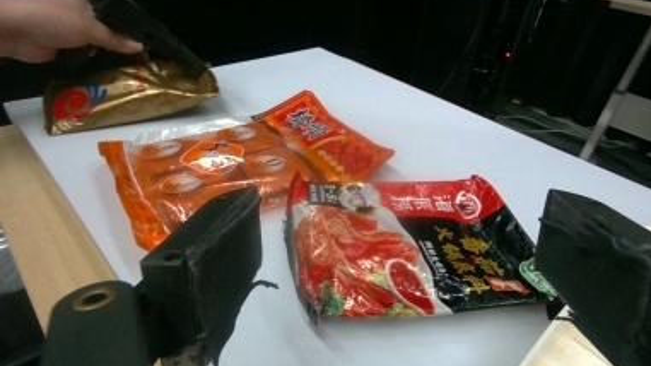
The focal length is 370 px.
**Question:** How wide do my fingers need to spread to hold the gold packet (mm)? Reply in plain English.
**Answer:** The width across the gold packet works out to 64mm.

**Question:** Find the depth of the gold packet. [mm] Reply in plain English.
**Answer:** The gold packet sits 425mm from the camera.

